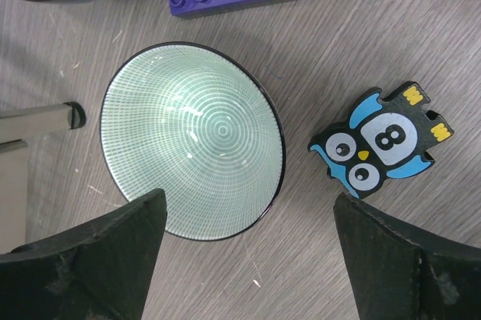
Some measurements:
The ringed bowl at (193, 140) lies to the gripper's left.
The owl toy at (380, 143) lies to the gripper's right.
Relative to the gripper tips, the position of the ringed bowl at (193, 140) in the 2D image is higher.
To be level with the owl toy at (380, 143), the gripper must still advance 3.2 centimetres.
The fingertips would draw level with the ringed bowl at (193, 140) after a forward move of 5.9 centimetres.
